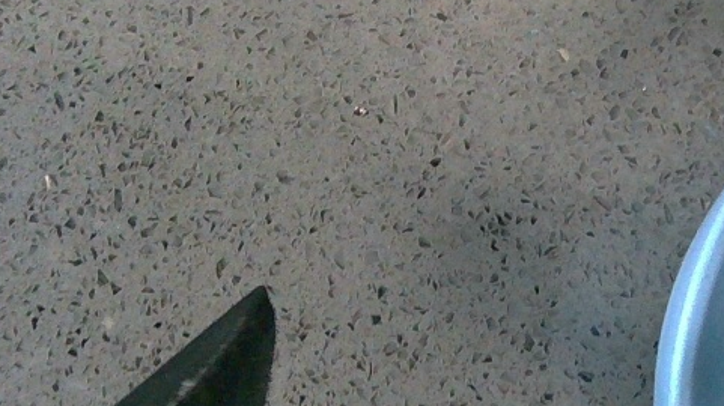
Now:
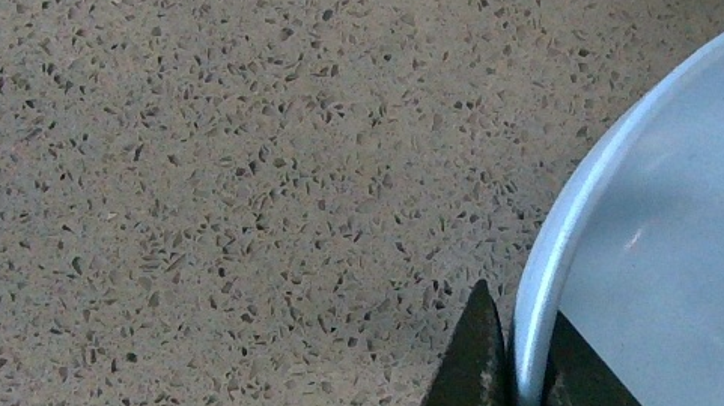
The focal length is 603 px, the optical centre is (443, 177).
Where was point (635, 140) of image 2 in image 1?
moved
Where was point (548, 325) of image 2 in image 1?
on the gripper
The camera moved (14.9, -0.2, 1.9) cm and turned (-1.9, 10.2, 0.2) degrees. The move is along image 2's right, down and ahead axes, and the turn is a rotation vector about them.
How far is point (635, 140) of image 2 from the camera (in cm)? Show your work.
In image 1: it moved, so can't triangulate
Estimated depth: about 8.0 cm
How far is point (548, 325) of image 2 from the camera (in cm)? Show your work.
In image 1: it moves with the camera, so can't triangulate
Estimated depth: about 7.7 cm
